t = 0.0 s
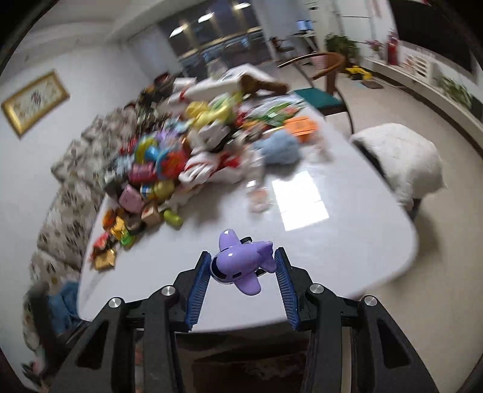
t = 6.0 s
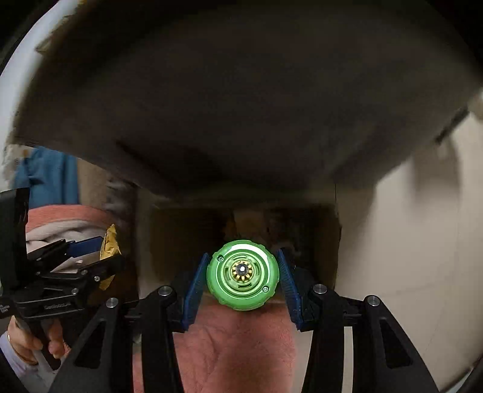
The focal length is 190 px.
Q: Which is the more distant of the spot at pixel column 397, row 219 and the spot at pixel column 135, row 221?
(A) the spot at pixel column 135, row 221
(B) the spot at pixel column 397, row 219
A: A
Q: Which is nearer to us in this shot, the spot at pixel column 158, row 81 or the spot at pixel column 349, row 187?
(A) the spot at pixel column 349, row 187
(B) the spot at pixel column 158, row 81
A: B
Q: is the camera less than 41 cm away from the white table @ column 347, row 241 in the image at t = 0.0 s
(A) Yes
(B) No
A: A
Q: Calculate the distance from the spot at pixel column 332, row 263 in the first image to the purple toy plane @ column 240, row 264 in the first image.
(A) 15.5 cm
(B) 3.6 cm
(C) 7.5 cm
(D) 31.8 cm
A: A
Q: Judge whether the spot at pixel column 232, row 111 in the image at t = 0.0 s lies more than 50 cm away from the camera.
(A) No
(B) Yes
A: A
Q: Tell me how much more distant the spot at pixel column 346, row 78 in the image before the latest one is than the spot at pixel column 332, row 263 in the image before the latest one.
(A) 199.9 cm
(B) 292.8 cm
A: A
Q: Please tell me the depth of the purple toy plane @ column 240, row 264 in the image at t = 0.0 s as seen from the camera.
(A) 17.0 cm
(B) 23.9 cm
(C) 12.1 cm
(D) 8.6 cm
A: C
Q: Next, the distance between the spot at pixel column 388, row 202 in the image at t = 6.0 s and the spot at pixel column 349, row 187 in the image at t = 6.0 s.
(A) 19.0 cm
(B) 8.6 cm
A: A
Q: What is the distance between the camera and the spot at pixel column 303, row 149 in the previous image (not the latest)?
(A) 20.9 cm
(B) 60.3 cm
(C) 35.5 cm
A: C
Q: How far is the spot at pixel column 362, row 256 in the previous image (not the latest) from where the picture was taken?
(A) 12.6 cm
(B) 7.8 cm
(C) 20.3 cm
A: C
